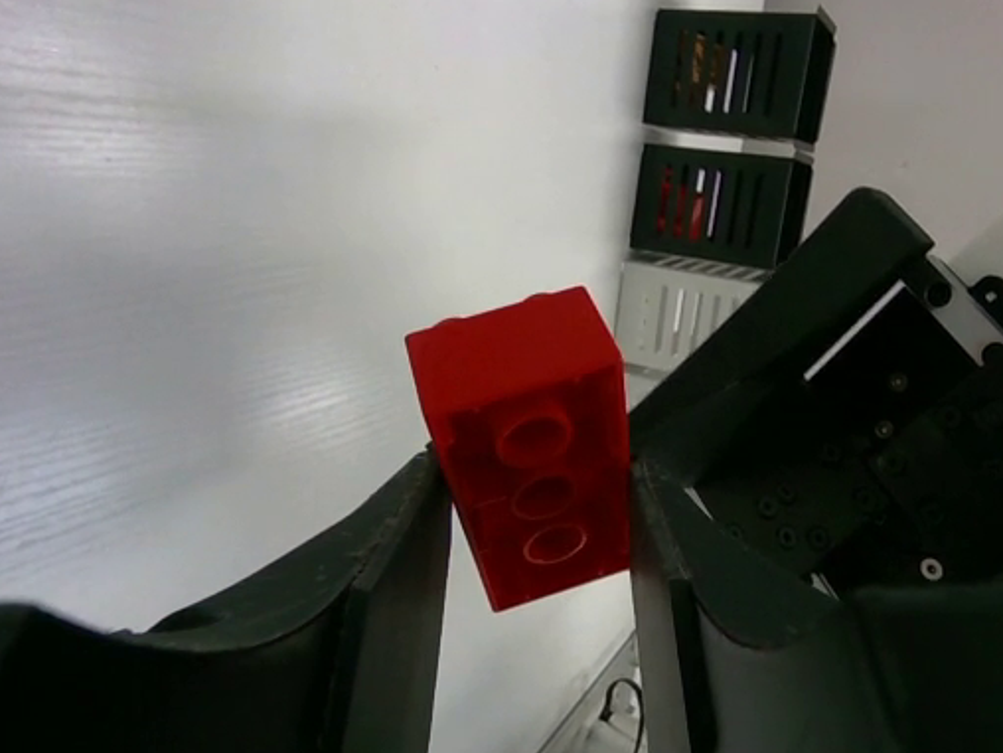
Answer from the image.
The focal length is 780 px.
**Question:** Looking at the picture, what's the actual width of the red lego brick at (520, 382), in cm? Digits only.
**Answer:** 3.1

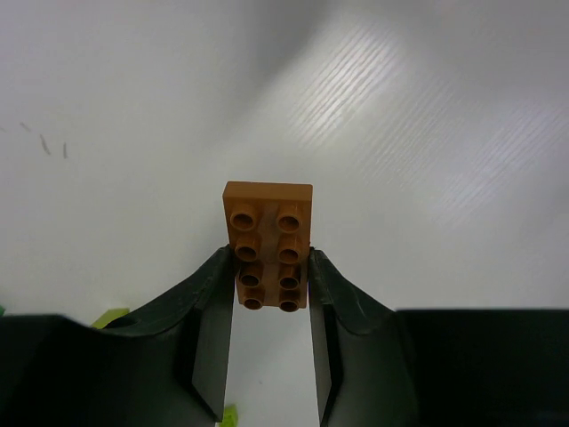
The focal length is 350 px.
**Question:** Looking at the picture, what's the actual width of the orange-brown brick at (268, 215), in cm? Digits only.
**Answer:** 3.0

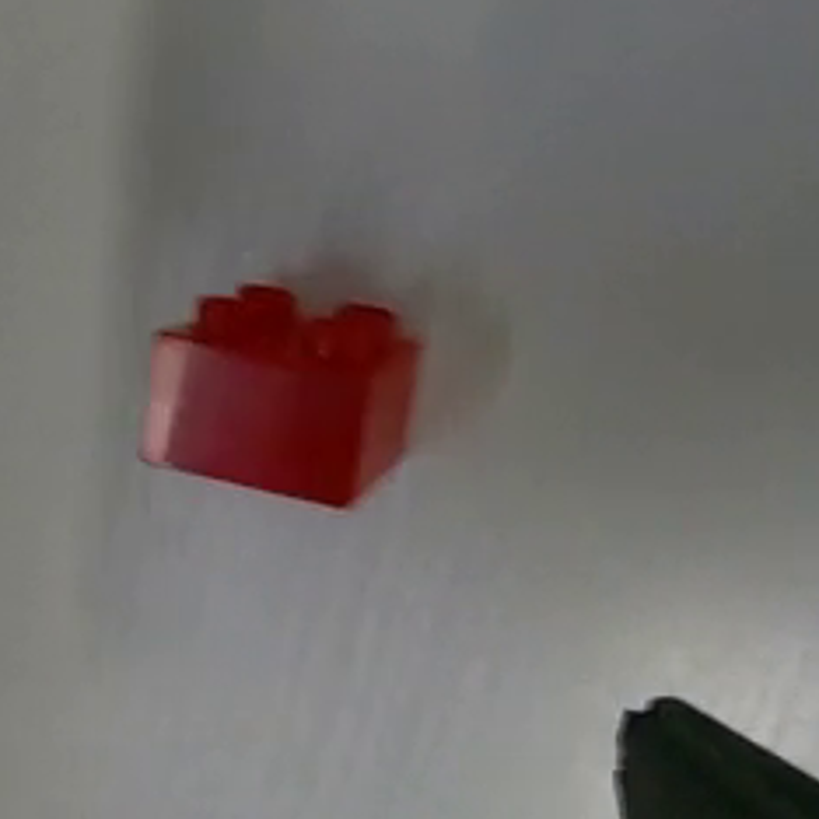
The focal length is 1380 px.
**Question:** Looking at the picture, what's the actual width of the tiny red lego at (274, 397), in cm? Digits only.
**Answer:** 3.8

